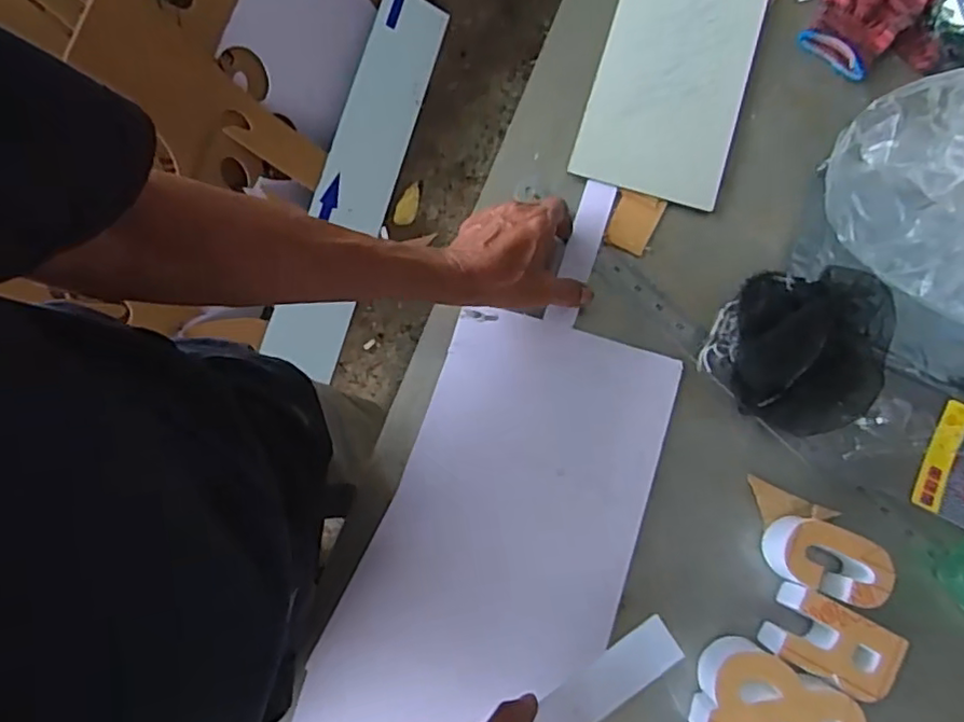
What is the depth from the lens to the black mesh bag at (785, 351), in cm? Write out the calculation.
Opposite edges: (700, 351), (889, 350)
True size across the line of sight ≈ 15.6 cm
Apparent size = √((889 − 700)² + (351 − 350)²) = 189 px
Focal length ≈ 640 px
Depth = focal length × true size ÷ apparent size = 640 × 15.6 ÷ 189 = 52.8 cm
